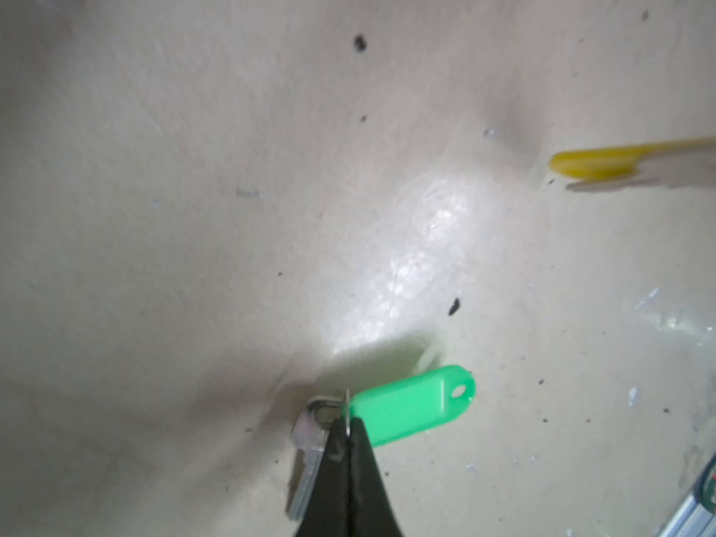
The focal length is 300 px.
I'm trying to tell which is farther from the camera, the surface at column 679, row 211 or the surface at column 32, row 270. -> The surface at column 679, row 211.
Along the optical axis, what's the offset from the surface at column 183, row 172 to the surface at column 267, row 487? No need to be exact. -> 3 centimeters.
Checking: how far is the surface at column 590, row 165 from my camera right now? No need to be exact. -> 10 centimeters.
How far back from the lens is the surface at column 671, row 459? No need to be exact. -> 19 centimeters.
